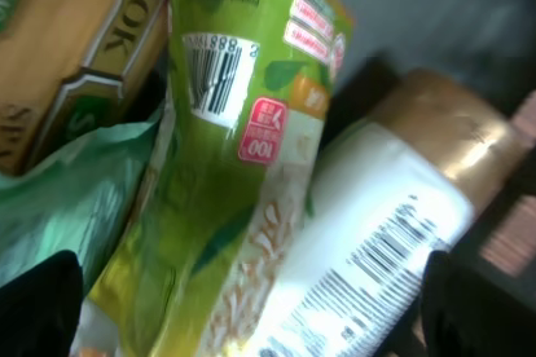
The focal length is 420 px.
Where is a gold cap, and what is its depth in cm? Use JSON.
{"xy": [436, 115], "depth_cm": 13.7}
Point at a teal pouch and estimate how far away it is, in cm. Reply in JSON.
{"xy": [1, 220], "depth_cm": 9.8}
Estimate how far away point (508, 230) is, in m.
0.14
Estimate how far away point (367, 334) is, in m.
0.14
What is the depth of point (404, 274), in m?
0.14
